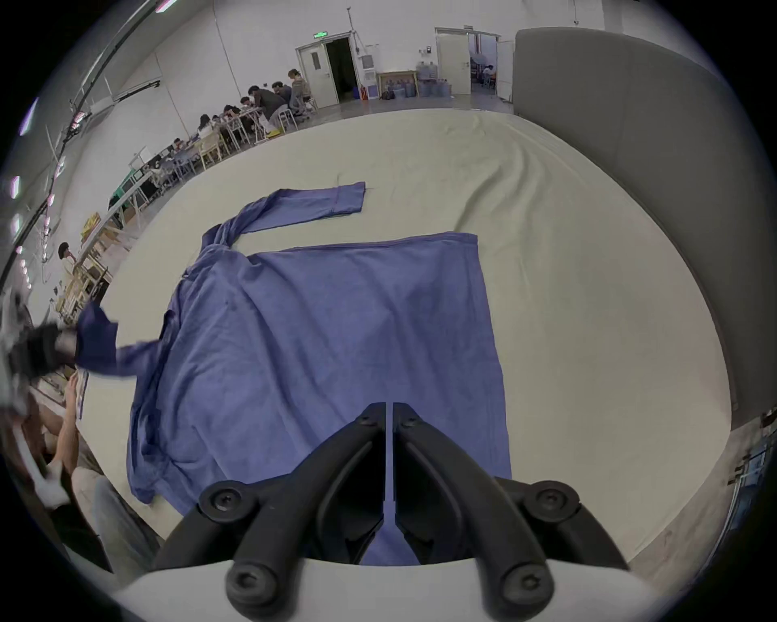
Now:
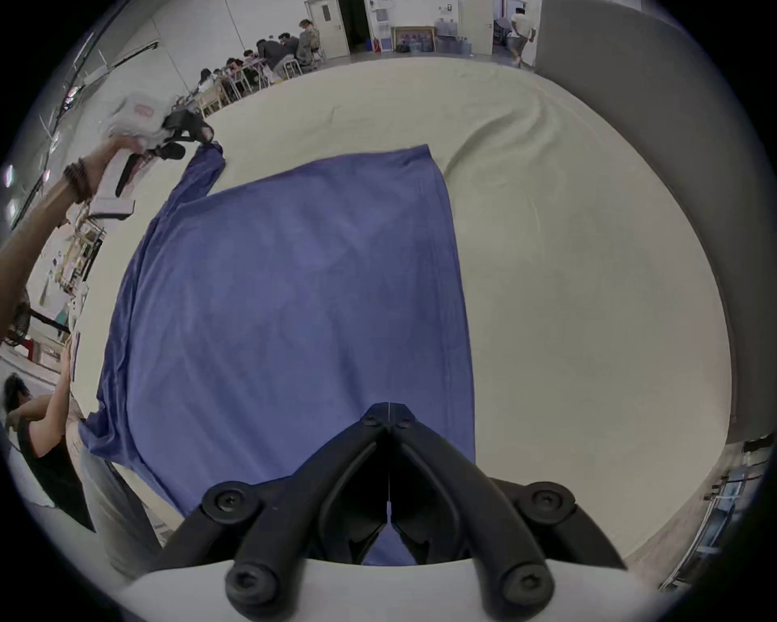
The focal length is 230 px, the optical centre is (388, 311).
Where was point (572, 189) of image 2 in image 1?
[555, 245]
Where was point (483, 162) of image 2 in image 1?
[478, 232]
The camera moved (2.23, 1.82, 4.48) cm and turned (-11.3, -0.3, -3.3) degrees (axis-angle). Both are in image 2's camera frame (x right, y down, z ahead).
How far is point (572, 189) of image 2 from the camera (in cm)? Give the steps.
Match in image 1: (555, 245)
Lens distortion: too large to triangulate
Depth by eye ≈ 19.5 cm
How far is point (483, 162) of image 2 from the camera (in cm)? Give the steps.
Match in image 1: (478, 232)
Lens distortion: too large to triangulate
Depth by eye ≈ 21.8 cm
